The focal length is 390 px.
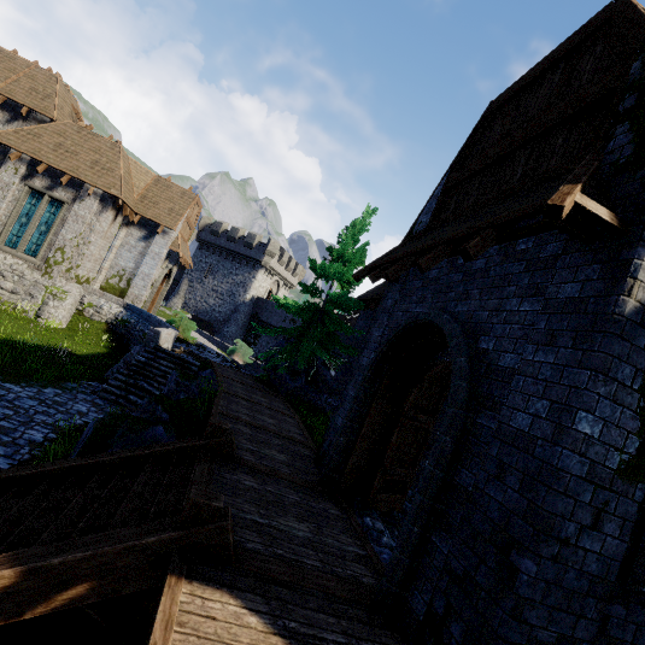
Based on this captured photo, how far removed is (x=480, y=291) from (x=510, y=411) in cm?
217

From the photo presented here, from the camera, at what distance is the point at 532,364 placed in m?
4.15

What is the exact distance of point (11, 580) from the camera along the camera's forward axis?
385 centimetres

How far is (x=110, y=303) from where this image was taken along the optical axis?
2296cm

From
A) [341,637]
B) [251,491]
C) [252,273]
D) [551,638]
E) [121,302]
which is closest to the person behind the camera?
[551,638]

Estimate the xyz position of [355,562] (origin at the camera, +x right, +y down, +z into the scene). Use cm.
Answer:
(46, 340, 552)

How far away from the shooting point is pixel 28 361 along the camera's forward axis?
14.3m

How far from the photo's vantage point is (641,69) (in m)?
4.41

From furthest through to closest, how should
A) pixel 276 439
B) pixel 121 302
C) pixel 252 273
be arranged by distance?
1. pixel 252 273
2. pixel 121 302
3. pixel 276 439

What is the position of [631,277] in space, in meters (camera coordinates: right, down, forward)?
(2.84, -0.41, 3.49)

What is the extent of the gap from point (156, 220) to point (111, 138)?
209 inches

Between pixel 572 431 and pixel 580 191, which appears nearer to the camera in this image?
pixel 572 431

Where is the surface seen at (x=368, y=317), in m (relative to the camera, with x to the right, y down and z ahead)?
(2.40, -0.26, 20.12)

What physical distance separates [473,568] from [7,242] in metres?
26.0

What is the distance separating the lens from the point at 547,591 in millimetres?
3336

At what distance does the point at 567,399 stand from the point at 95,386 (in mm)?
15555

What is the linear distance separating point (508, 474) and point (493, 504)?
34 centimetres

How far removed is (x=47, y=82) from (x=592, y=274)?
32404mm

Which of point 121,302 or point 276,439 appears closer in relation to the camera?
point 276,439

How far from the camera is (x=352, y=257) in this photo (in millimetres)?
17133

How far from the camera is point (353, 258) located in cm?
1729

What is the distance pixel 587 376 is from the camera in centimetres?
347

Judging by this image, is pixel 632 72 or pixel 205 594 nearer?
pixel 205 594
